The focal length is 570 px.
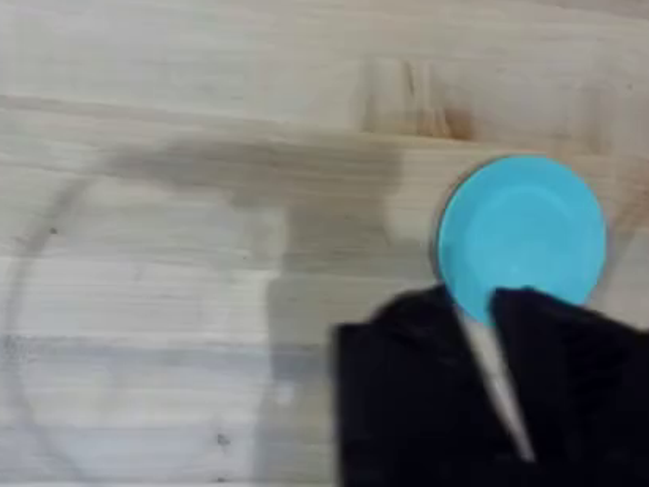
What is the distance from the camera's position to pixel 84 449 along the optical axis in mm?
350

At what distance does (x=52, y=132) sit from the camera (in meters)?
0.337

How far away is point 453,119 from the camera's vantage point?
1.203ft

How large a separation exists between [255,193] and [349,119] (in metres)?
0.075

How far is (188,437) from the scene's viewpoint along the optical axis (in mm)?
358

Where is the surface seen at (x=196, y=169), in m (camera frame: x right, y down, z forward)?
(-0.076, -0.044, 0.348)

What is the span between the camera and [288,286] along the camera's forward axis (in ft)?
1.180

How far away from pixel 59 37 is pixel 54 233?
0.111 m

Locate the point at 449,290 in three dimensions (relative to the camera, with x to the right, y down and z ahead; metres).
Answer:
(0.081, 0.030, 0.370)

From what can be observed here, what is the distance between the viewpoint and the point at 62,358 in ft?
1.132

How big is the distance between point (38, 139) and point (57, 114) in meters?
0.018

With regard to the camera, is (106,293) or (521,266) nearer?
(106,293)

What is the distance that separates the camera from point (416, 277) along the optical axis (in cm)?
37.0

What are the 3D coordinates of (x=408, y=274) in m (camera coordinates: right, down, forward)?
(0.054, 0.020, 0.369)

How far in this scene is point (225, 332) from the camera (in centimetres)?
35.6

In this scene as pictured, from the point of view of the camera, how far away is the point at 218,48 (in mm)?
346

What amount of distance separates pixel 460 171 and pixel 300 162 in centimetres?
10.3

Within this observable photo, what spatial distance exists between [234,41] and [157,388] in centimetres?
21.4

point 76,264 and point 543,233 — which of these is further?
point 543,233

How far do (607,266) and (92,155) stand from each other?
338 mm

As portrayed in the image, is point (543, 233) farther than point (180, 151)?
Yes
